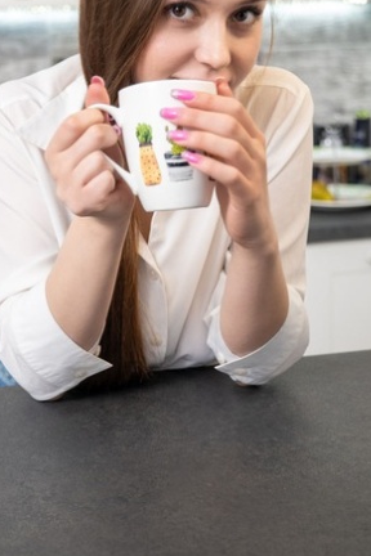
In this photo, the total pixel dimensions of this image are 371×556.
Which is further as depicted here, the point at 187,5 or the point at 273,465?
the point at 187,5

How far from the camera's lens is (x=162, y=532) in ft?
2.22

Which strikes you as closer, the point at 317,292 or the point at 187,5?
the point at 187,5

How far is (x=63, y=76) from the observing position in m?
1.23

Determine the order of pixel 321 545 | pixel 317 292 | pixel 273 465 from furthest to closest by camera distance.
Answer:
1. pixel 317 292
2. pixel 273 465
3. pixel 321 545

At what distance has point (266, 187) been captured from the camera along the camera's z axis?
885 mm

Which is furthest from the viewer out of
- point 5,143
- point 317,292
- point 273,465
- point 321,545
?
point 317,292

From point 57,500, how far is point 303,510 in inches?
6.9

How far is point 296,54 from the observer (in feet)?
9.38

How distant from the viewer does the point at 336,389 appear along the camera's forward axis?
37.4 inches

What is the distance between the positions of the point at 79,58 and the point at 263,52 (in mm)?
1766

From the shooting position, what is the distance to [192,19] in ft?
3.17

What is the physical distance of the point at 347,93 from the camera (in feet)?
9.66

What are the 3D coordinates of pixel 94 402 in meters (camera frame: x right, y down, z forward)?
(-0.08, 0.11, 0.94)

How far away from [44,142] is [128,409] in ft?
1.16

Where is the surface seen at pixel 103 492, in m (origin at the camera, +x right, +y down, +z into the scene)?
(-0.06, 0.15, 0.74)

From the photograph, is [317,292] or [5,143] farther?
[317,292]

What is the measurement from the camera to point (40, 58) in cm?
268

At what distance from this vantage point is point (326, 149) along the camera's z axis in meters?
2.84

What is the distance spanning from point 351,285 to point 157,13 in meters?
1.55

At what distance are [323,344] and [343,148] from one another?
2.25ft

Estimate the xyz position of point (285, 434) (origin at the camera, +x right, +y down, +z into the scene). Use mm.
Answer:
(82, 128, 842)

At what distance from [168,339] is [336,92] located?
194 cm
